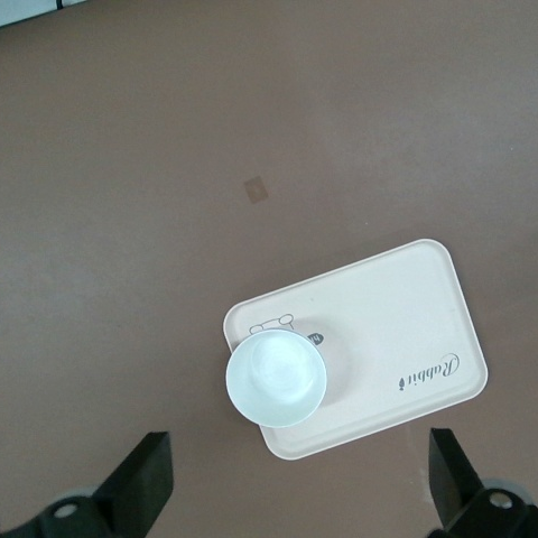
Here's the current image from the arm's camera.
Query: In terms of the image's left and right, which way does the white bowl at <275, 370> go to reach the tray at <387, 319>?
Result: right
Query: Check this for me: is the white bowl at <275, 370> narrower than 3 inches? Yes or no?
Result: no
